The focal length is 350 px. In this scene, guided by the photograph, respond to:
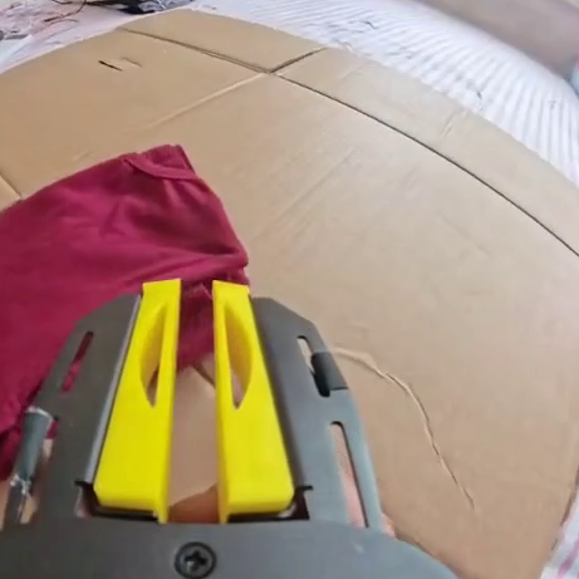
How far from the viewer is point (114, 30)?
3.354ft

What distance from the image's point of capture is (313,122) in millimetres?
731

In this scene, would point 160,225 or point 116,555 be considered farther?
point 160,225

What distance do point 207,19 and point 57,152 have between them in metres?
1.033

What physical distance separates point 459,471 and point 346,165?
1.746 feet

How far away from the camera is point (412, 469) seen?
367 mm

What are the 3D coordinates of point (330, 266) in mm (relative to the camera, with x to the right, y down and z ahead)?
(59, -32, 502)

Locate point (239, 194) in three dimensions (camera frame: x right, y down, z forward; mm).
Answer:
(-77, -155, 552)

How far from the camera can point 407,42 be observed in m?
1.472

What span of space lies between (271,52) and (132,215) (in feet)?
2.776

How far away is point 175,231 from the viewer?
1.486ft

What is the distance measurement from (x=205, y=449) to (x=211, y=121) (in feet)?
2.046

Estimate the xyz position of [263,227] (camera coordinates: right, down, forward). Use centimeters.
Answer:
(-3.7, -9.2, 51.8)

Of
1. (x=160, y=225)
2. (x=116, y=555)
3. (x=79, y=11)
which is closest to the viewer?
(x=116, y=555)

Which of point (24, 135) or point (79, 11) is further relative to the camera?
point (79, 11)

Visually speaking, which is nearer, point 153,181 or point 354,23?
point 153,181

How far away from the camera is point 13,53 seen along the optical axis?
35.04 inches

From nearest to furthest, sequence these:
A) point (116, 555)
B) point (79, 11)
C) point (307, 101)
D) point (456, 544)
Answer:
point (116, 555), point (456, 544), point (307, 101), point (79, 11)

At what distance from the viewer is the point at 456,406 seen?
1.382 ft

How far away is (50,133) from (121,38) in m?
0.692

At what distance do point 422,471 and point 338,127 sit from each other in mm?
665

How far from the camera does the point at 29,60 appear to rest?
0.825 meters

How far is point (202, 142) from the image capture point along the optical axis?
62.1cm
